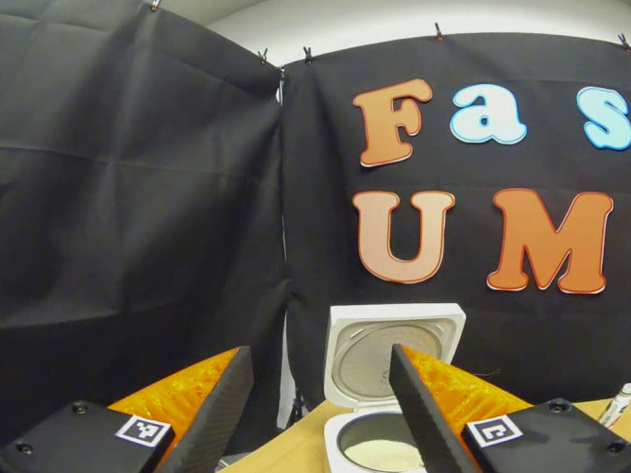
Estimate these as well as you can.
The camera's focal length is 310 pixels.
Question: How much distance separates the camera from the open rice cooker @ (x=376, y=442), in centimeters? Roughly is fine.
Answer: about 46 cm

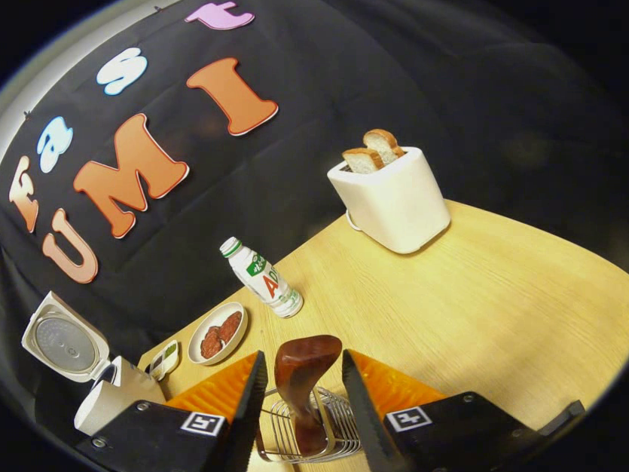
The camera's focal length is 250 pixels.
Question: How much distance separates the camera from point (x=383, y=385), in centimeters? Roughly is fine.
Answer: about 9 cm

